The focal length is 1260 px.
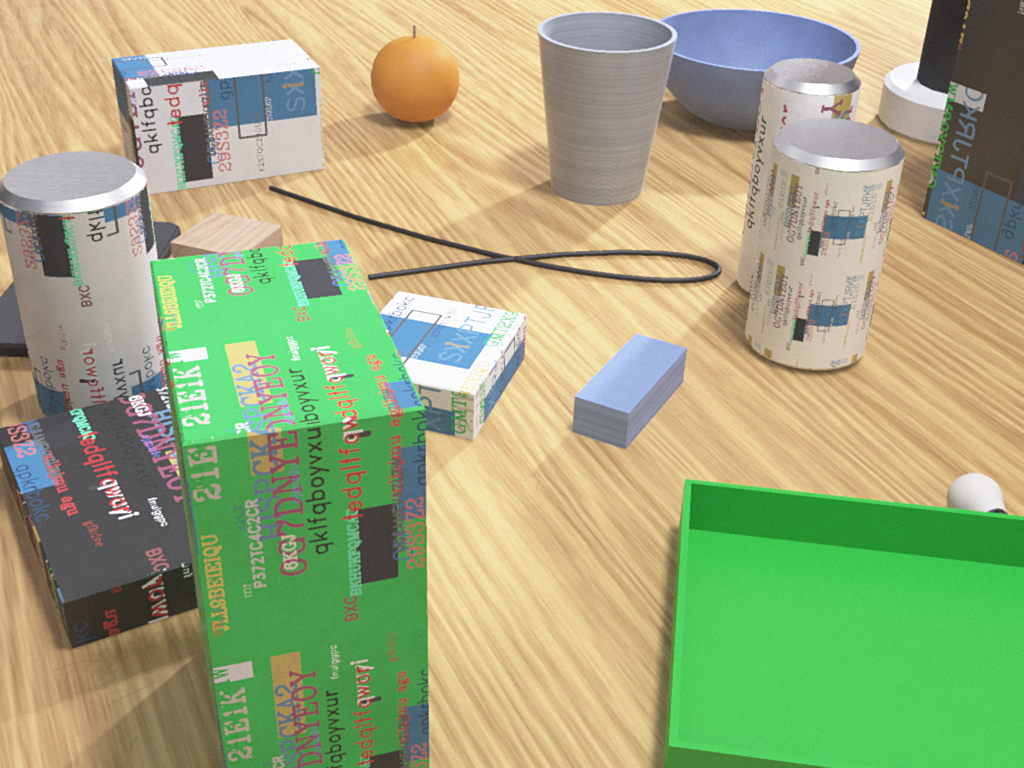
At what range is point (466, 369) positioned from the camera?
620 mm

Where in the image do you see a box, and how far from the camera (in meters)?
(456,357), 0.630 meters

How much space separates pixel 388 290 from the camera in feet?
2.45

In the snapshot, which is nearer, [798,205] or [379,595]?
[379,595]

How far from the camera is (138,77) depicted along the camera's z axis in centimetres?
83.0

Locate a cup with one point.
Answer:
(602,101)

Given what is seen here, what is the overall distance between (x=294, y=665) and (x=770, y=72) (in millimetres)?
461

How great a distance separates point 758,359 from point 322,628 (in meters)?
0.39

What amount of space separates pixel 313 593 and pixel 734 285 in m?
0.47

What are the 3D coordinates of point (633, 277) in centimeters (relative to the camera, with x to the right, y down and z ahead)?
(7.4, -6.5, 76.3)

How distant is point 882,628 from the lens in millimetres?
507

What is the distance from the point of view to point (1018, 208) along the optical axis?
0.79m

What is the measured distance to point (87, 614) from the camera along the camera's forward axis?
1.589ft

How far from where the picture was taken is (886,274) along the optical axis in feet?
2.57

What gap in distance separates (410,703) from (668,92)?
77.1 centimetres

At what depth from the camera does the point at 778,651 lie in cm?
49.5

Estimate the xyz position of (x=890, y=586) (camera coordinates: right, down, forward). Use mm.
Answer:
(159, 85, 529)

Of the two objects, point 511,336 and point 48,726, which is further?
point 511,336

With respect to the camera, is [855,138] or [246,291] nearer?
[246,291]
